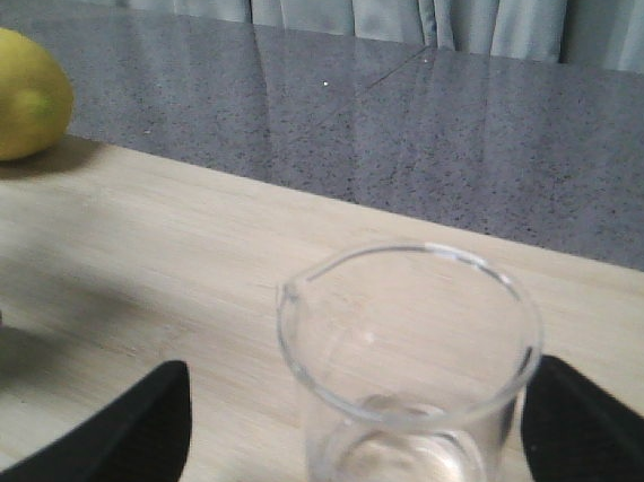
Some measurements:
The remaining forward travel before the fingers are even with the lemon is seventeen centimetres.
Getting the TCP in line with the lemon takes fifteen centimetres left and five centimetres up.
